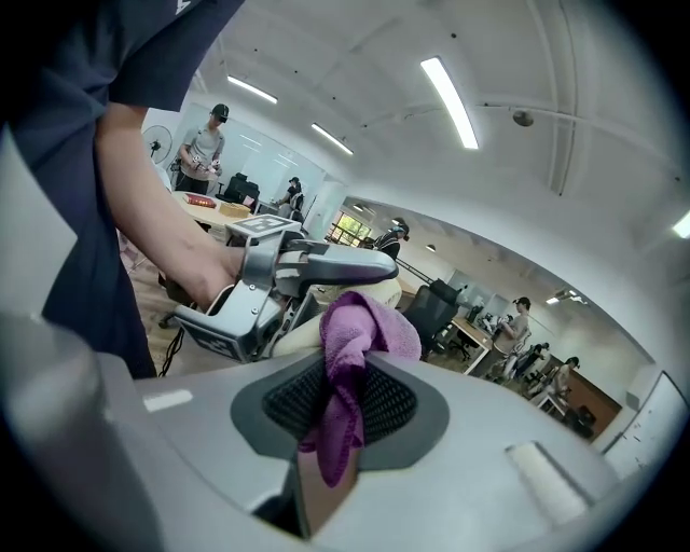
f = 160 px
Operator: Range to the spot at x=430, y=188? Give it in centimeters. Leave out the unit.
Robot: 309.2
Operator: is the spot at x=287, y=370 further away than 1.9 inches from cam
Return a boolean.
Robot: True
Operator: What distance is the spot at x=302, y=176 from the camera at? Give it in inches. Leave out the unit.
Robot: 179.7
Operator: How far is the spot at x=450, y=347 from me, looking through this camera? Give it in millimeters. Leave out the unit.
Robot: 3150
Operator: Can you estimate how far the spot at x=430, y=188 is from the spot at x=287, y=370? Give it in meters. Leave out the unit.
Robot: 3.981
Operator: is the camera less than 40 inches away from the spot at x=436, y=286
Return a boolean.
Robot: False
